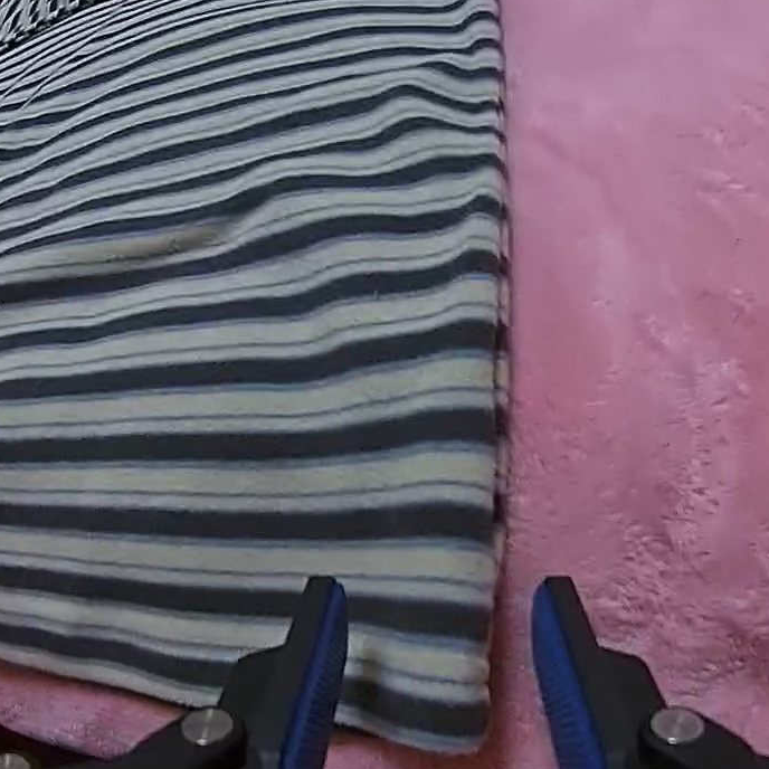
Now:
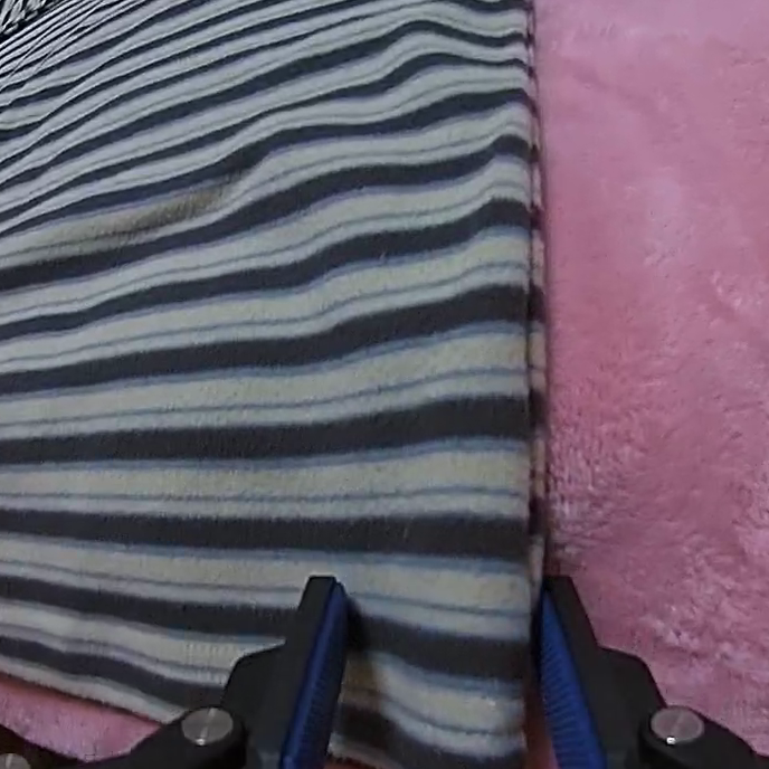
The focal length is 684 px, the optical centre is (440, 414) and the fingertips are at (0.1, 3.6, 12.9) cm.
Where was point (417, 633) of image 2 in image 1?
[400, 604]
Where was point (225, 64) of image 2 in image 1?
[224, 108]
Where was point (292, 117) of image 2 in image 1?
[291, 165]
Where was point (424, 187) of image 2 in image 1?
[410, 235]
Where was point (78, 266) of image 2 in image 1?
[89, 285]
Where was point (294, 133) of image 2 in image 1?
[294, 180]
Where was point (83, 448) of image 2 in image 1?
[96, 449]
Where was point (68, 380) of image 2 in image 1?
[82, 388]
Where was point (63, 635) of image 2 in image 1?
[65, 620]
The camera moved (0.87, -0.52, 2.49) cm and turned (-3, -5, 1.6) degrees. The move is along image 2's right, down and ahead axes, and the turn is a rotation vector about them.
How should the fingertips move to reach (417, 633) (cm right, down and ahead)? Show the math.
Same point in image 1: (400, 604)
Lens distortion: small
With the camera's turn undone = (400, 604) rotated by (3, 5, -1.6) degrees = (465, 566)
Parallax in y = 566 - 633 = -67 px
Pixels from centre = 566 - 414 = 152 px
Depth = (focal length * move down - pixels from centre * move ahead) / parallax = (684 * (-0.52) - 152 * 2.49) / (-67) = (-355.68 - 378.48) / (-67) = -734.16 / (-67) = 11.0 cm
Right of the camera: about -0.4 cm
Down from the camera: about 3.7 cm
Offset = (right, down, depth) - fingertips = (-0.4, 3.7, 11.0) - (0.1, 3.6, 12.9) = (-0.5, 0.1, -1.9) cm
Is that point where the fingertips would close? yes
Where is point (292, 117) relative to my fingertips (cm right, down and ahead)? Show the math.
Same point in image 1: (291, 165)
Lens distortion: noticeable, but triangulation still works here
With the camera's turn undone = (291, 165) rotated by (3, 5, -1.6) degrees = (343, 131)
Parallax in x = 343 - 292 = 51 px
Pixels from centre = 343 - 440 = -97 px
Depth = (focal length * move right - pixels from centre * move ahead) / parallax = (684 * 0.87 - (-97) * 2.49) / 51 = (595.08 - (-241.53)) / 51 = 836.61 / 51 = 16.4 cm
Right of the camera: about -3.9 cm
Down from the camera: about -7.8 cm
Offset = (right, down, depth) - fingertips = (-3.9, -7.8, 16.4) - (0.1, 3.6, 12.9) = (-4.0, -11.4, 3.5) cm
Is that point where the fingertips would close? no
